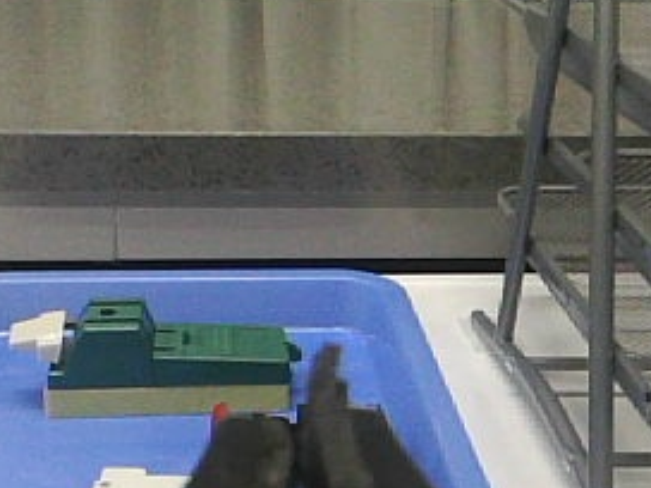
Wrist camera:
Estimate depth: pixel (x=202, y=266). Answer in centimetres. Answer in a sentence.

Relative to the camera, pixel (x=202, y=266) sits at a depth of 76.3 centimetres.

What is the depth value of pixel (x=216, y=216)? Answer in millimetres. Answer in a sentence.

Looking through the camera, pixel (x=216, y=216) is about 748 millimetres away.

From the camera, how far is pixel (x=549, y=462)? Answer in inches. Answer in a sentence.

Seen from the camera, pixel (x=549, y=462) lies at a depth of 21.8 inches.

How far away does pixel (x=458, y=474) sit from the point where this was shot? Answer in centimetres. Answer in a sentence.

Along the camera's viewing axis, pixel (x=458, y=474) is 48.3 centimetres out.

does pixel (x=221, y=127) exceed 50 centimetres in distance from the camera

Yes.

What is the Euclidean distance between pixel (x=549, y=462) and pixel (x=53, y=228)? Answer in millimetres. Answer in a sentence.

Pixel (x=549, y=462) and pixel (x=53, y=228) are 356 millimetres apart.

